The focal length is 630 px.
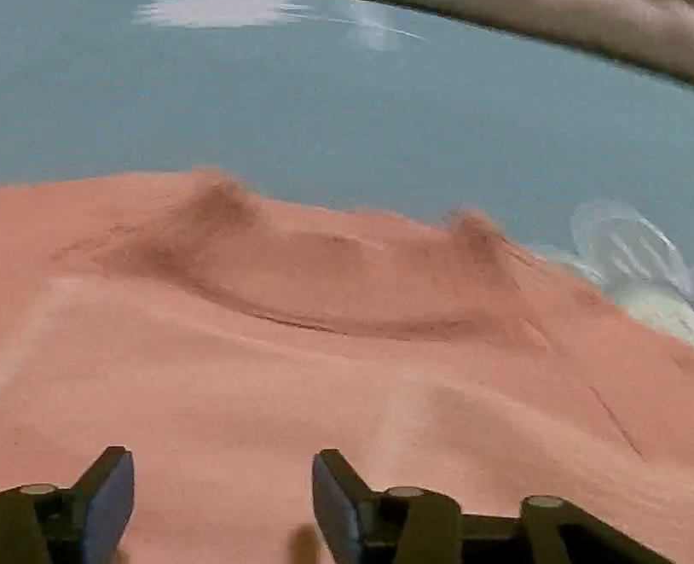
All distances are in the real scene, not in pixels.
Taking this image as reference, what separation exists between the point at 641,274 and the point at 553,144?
126 mm

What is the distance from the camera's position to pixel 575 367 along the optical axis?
243 millimetres

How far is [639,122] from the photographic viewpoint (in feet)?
1.468

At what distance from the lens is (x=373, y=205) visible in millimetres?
325

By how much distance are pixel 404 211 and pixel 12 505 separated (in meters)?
0.267

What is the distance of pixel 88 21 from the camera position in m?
0.510

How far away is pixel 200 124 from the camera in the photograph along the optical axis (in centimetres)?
37.4

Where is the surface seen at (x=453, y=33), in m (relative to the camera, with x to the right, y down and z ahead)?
(0.102, -0.221, 0.534)

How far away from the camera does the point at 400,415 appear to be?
21.0cm

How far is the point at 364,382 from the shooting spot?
0.715 ft

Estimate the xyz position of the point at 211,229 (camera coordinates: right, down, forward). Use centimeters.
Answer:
(-5.5, -2.1, 25.3)

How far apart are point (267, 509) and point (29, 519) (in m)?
0.111

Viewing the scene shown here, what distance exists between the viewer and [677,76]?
0.533m

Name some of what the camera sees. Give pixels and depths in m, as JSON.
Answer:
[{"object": "collar", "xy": [332, 278], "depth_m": 0.252}, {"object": "sweater", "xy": [247, 380], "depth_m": 0.215}]

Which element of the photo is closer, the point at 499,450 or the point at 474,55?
the point at 499,450

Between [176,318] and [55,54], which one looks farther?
[55,54]

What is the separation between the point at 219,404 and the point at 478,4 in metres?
0.493

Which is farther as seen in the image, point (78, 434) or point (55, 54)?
point (55, 54)
